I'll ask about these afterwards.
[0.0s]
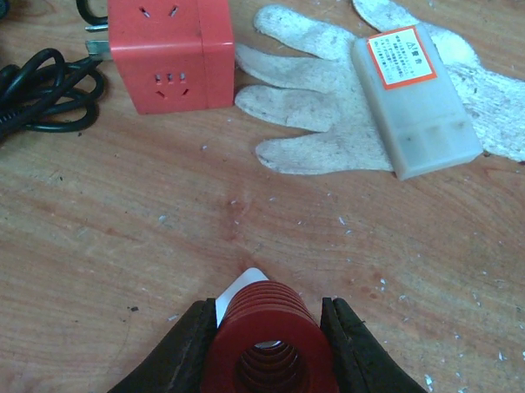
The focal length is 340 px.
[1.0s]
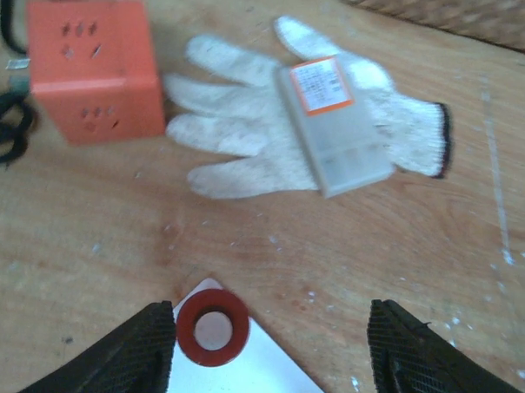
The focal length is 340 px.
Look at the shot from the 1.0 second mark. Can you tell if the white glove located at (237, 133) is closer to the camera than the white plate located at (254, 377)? nope
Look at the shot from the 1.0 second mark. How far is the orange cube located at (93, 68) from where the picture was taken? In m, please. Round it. The orange cube located at (93, 68) is at a depth of 0.17 meters.
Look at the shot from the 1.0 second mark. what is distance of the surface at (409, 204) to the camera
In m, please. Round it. The distance between the camera and the surface at (409, 204) comes out to 0.25 meters.
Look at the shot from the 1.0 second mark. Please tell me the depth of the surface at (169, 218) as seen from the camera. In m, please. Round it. The depth of the surface at (169, 218) is 0.21 meters.
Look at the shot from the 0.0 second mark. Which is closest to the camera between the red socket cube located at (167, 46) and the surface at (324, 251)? Between the red socket cube located at (167, 46) and the surface at (324, 251), the one closer to the camera is the red socket cube located at (167, 46).
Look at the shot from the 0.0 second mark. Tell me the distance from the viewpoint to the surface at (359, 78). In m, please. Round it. The surface at (359, 78) sits 0.23 meters from the camera.
